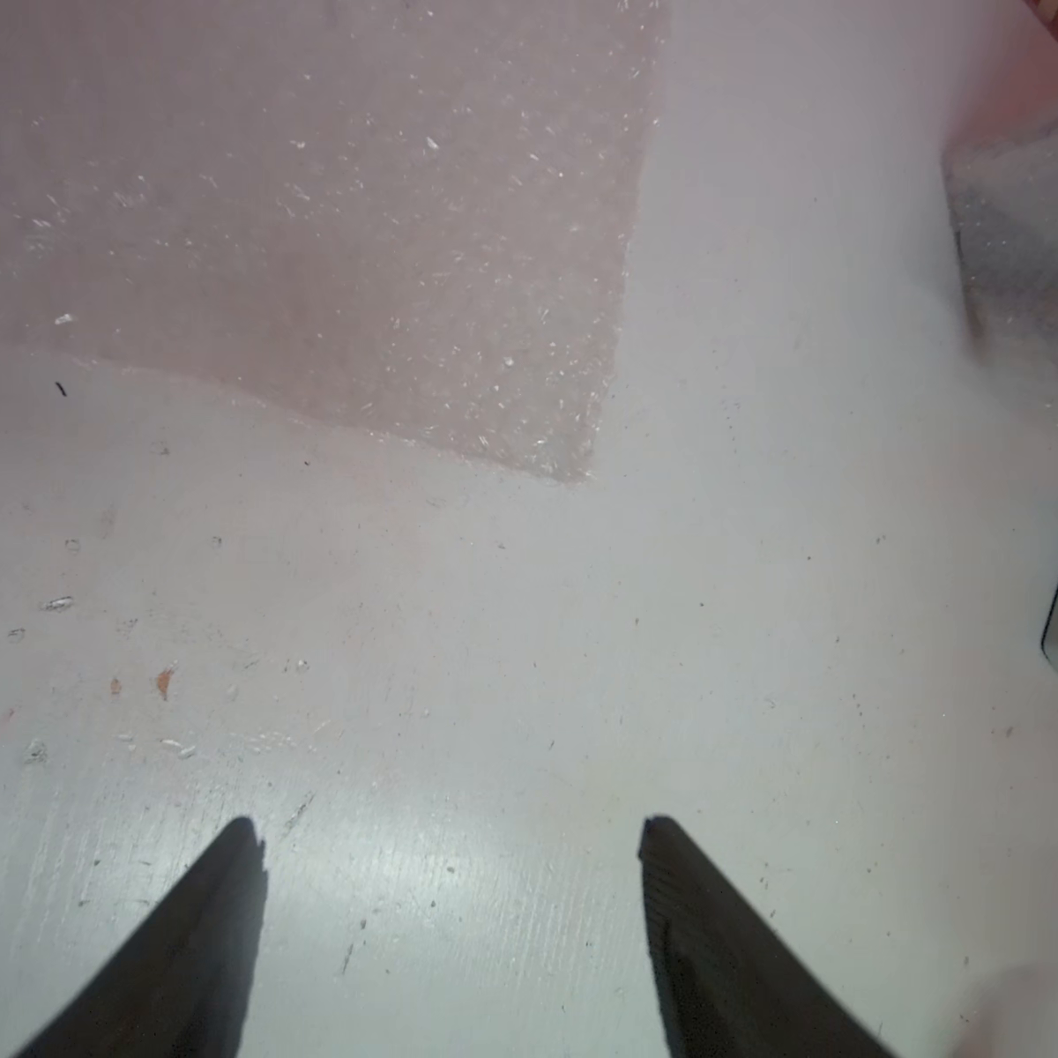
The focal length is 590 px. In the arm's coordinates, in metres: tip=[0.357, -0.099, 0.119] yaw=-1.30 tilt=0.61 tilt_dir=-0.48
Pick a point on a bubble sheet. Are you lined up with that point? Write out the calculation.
Bubble sheet: pixel (313, 204)
Where the gripper would land if it went straight down: (309, 682)
Offset right in the picture ~ 0.003 m
Offset up in the picture ~ 0.137 m
Picture right, in the arm's axes = (cos(yaw), sin(yaw)) = (cos(-1.30), sin(-1.30)) = (0.267, -0.964)
Picture up, in the arm's axes = (-sin(yaw), cos(yaw)) = (0.964, 0.267)
Move = offset right * picture right + offset up * picture up = 0.003 * (0.267, -0.964) + 0.137 * (0.964, 0.267) = (0.133, 0.034) m
Goal = tip + move = (0.357, -0.099) + (0.133, 0.034) = (0.490, -0.065) m
Length of the move = sqrt(0.133**2 + 0.034**2) = 0.137 m
Lined up (within 0.02 m)? 0.137 >= 0.02, so no
